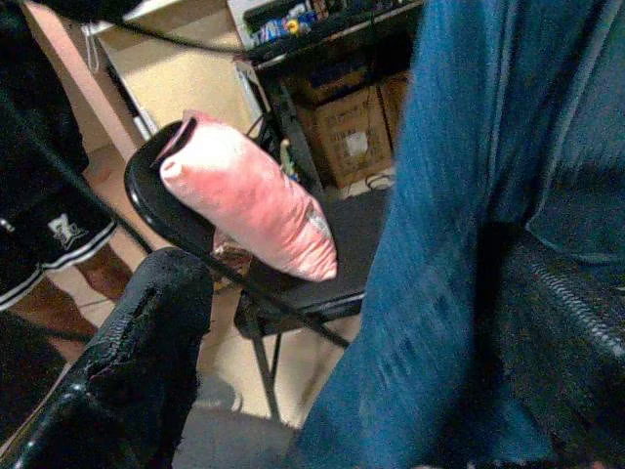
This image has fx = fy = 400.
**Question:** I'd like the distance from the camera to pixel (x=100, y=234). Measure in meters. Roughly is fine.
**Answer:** I'd estimate 0.82m.

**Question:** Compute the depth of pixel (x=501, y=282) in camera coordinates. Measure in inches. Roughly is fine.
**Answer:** About 3in.

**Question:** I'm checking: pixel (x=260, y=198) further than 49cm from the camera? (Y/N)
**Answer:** Y

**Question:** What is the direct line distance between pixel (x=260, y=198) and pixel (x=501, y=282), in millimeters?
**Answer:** roughly 671mm

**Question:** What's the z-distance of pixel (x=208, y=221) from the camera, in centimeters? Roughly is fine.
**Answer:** Approximately 72cm.

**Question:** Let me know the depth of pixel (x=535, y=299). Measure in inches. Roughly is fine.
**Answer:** It's about 3in away.

